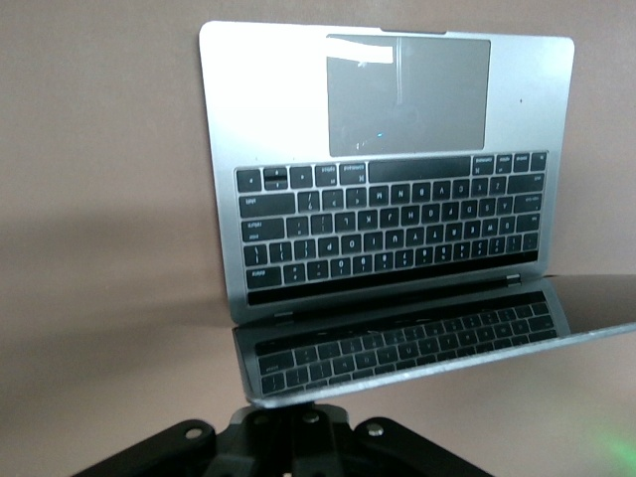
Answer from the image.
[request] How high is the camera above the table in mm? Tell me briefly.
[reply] The camera is at 281 millimetres.
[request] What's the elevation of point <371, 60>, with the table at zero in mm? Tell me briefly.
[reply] Its height is 0 millimetres.
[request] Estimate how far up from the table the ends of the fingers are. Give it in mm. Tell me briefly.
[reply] I'd estimate 142 millimetres.
